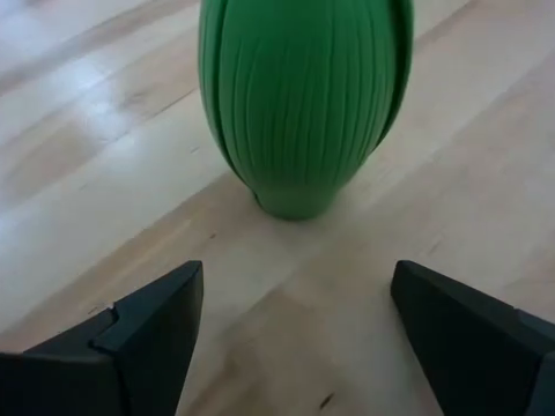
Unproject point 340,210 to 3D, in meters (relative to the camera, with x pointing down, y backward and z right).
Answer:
(0.001, -0.152, 0.025)

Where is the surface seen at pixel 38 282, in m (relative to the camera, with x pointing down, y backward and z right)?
(0.028, -0.138, -0.091)

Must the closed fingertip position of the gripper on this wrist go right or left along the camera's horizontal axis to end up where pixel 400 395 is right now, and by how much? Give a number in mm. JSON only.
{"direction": "right", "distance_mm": 33}

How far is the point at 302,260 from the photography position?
0.142 metres

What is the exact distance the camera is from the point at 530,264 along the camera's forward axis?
14.2 centimetres

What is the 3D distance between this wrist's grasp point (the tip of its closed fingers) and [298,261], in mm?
33

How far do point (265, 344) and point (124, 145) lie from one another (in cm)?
10.8

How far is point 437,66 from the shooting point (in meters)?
0.190

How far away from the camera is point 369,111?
93 millimetres

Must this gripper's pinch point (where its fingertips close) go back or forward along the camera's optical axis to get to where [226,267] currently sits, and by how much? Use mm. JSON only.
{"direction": "forward", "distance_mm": 31}

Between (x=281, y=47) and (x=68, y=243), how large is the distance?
11.8cm

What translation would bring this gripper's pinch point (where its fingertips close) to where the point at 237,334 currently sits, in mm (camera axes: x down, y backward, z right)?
(24, -20, -21)

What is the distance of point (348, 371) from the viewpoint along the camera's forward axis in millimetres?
124

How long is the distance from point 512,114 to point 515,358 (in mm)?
148

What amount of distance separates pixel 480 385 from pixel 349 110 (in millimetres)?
64

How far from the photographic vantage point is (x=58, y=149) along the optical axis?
167mm

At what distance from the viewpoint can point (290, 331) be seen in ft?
0.427

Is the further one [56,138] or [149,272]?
[56,138]

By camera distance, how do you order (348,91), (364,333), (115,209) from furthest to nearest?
(115,209) → (364,333) → (348,91)

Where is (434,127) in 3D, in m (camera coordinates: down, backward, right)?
(-0.037, -0.172, 0.071)

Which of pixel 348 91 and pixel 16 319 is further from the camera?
pixel 16 319

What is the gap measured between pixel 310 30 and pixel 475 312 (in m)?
0.065

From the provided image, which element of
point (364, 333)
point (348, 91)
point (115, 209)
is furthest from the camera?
point (115, 209)

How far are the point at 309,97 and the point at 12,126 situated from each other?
0.160m

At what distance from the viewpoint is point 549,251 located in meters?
0.144

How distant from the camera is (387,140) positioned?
0.169 m

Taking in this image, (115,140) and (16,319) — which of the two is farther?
(115,140)
